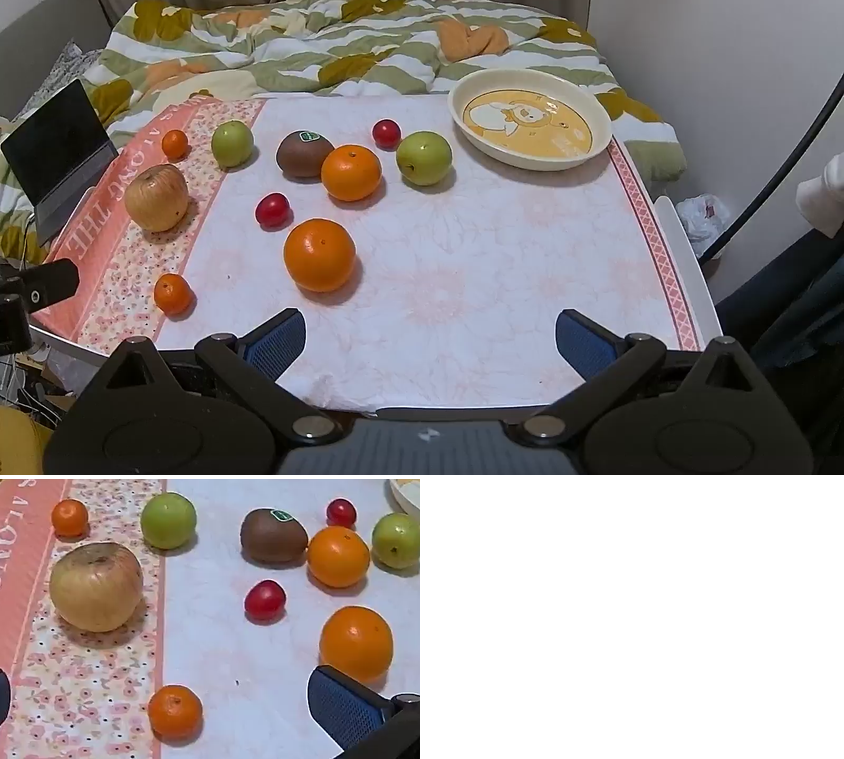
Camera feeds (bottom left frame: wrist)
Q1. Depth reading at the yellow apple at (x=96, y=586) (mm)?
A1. 327 mm.

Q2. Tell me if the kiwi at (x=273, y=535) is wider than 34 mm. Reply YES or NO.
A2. YES.

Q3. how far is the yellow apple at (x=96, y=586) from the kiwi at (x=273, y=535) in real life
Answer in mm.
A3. 166 mm.

